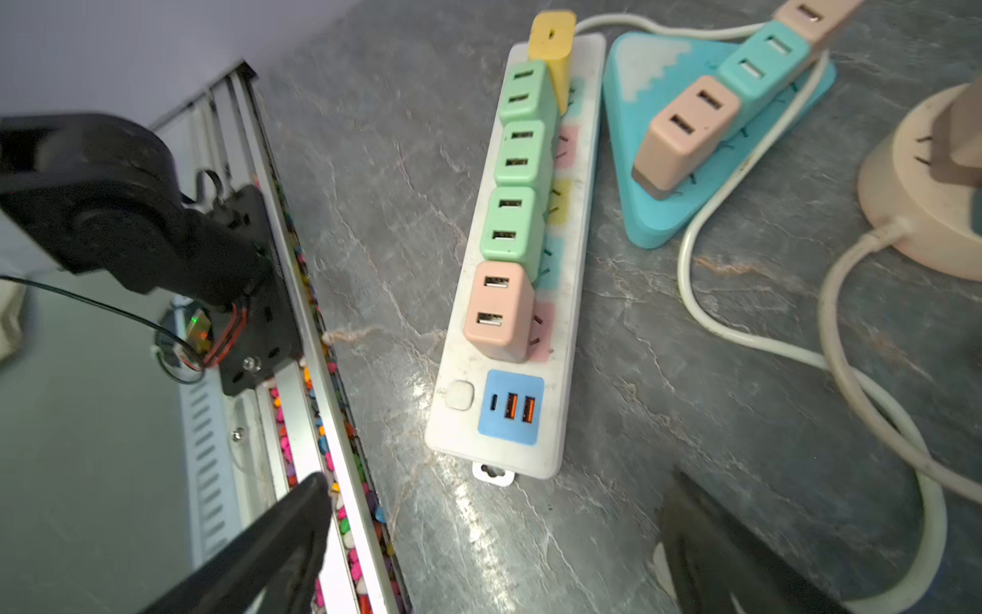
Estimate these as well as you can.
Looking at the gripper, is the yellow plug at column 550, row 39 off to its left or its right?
Right

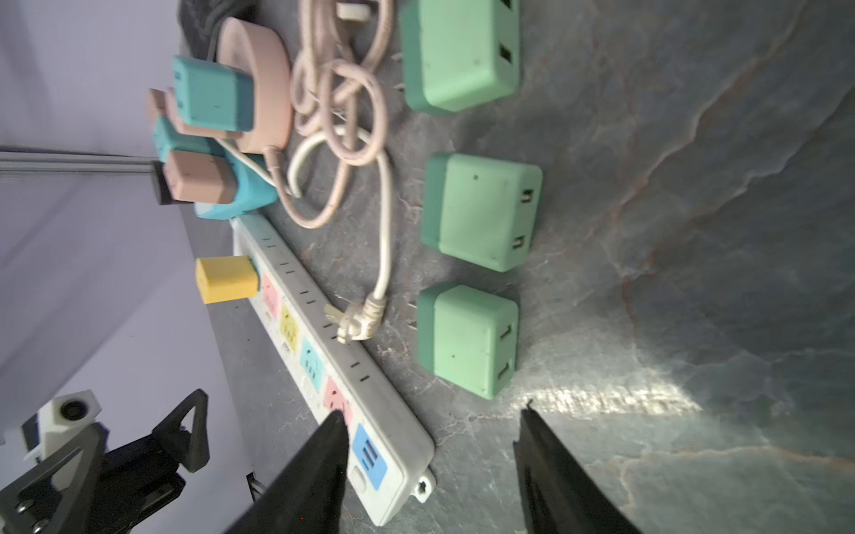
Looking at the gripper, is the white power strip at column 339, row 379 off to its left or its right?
Left

